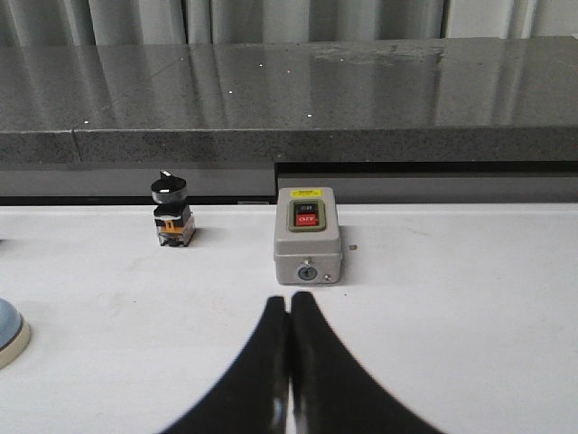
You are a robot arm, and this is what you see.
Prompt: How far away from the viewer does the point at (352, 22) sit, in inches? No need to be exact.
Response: 42

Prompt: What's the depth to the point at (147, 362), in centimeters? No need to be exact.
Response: 33

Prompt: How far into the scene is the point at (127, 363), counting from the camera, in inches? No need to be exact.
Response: 13

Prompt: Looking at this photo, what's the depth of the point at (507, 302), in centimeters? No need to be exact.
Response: 37

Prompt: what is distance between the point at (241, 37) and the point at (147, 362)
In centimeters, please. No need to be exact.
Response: 92

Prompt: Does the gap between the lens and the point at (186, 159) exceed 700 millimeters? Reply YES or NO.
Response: NO

